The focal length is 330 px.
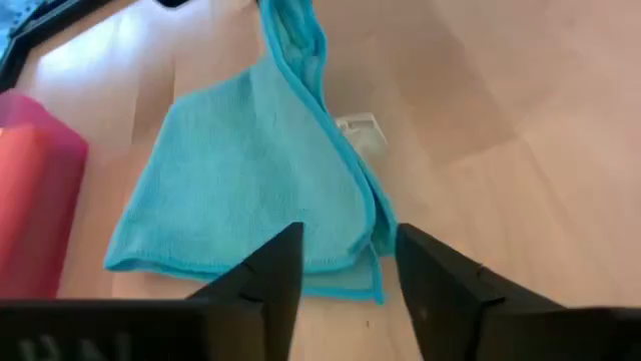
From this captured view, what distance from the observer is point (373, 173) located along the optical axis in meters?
0.194

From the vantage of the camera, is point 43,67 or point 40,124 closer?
point 40,124

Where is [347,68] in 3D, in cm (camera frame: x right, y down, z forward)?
(1.8, -8.6, 24.2)

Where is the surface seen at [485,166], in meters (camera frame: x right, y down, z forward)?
(0.087, -0.009, 0.174)

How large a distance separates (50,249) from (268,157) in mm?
199

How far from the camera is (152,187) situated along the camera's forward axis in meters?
0.242

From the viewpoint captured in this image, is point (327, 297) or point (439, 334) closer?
point (439, 334)

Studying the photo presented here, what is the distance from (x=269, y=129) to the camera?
0.230 m

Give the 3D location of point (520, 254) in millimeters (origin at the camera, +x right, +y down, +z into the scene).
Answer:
(92, 33, 150)

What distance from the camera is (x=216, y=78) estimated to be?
296 millimetres

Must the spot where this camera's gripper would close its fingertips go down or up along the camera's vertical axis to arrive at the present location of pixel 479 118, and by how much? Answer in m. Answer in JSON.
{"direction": "up", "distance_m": 0.056}

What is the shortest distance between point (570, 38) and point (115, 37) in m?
0.482

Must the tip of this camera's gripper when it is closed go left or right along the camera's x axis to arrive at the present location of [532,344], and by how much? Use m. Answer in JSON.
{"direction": "right", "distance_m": 0.020}

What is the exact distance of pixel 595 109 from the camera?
0.165 metres

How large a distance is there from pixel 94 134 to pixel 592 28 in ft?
1.381

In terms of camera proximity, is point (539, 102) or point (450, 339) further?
point (539, 102)

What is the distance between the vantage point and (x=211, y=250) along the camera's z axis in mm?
208

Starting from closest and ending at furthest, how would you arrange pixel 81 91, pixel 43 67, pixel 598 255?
pixel 598 255 < pixel 81 91 < pixel 43 67

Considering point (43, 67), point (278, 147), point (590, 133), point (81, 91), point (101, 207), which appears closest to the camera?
point (590, 133)

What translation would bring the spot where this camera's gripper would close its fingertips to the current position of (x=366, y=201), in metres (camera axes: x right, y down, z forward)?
(0.012, -0.010, 0.057)

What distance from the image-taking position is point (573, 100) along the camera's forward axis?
0.171 meters

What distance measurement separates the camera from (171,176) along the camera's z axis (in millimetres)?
246

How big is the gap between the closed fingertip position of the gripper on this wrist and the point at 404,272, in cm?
2.1

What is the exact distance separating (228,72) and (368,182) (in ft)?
0.634

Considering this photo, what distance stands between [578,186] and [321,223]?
0.421 ft

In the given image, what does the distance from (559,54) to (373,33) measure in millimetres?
123

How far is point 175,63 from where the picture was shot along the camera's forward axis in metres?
0.333
